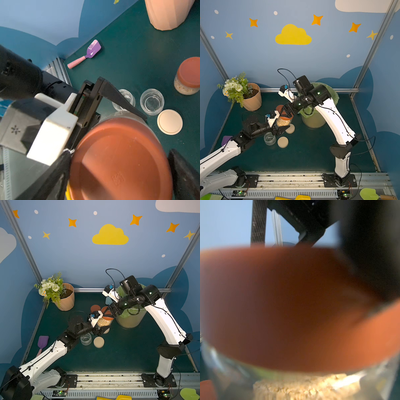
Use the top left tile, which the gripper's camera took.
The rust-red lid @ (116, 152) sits 0.023 meters from the gripper's fingertips.
